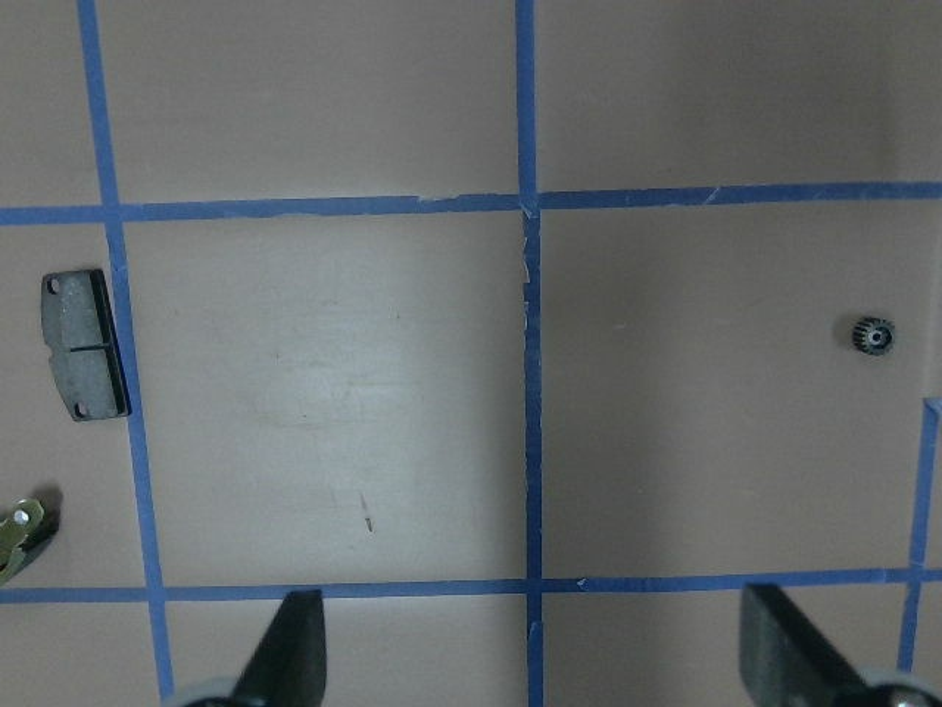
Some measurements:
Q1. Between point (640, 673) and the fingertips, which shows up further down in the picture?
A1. point (640, 673)

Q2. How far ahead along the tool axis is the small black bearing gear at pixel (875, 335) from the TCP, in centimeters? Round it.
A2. 25 centimeters

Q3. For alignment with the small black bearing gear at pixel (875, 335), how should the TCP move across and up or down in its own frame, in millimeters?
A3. 221 millimeters right and 42 millimeters up

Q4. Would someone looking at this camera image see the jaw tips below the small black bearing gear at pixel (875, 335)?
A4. yes

